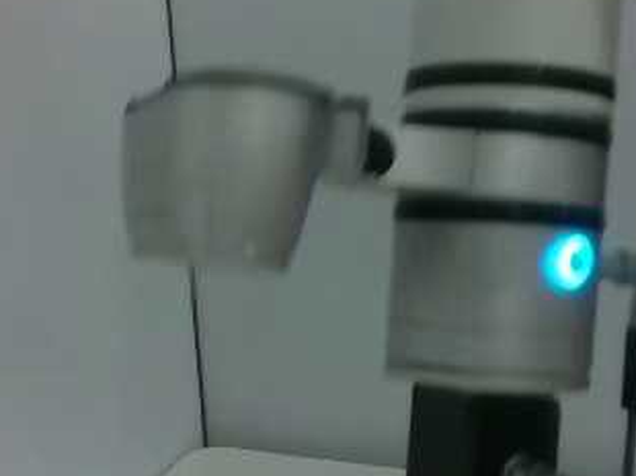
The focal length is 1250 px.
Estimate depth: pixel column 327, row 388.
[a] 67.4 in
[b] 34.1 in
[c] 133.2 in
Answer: [b]
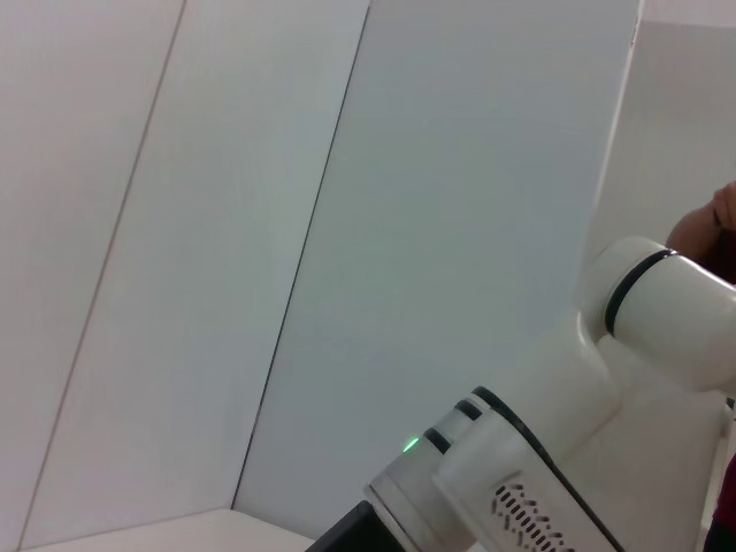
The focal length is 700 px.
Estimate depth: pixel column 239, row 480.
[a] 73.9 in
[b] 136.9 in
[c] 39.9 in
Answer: [c]
